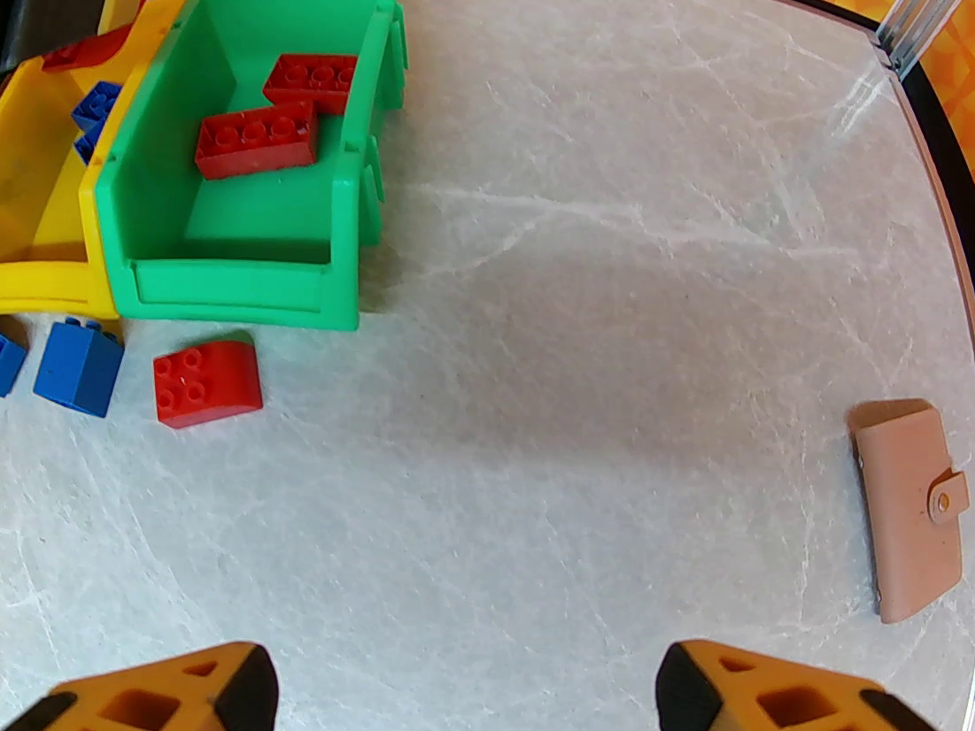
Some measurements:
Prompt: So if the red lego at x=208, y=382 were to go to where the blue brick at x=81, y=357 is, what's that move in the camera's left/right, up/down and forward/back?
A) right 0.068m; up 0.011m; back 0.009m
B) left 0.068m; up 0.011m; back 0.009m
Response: B)

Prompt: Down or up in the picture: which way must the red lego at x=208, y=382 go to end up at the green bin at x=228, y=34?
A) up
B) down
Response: A)

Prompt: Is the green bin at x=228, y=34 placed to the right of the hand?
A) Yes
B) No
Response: B)

